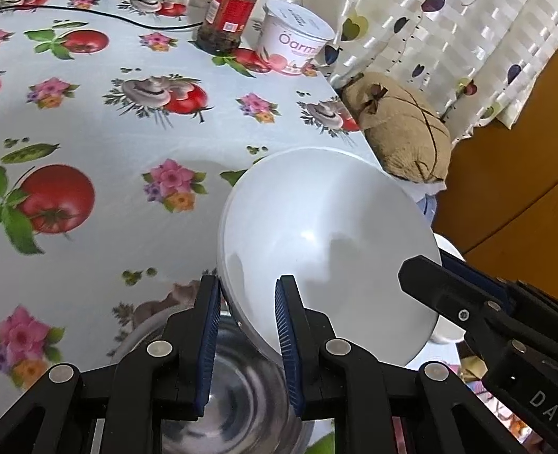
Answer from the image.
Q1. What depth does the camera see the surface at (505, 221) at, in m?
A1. Around 0.807 m

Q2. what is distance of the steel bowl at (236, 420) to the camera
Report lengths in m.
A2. Around 0.198 m

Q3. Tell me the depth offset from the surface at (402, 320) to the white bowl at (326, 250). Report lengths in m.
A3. Around 0.028 m

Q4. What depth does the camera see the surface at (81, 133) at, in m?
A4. Around 0.251 m

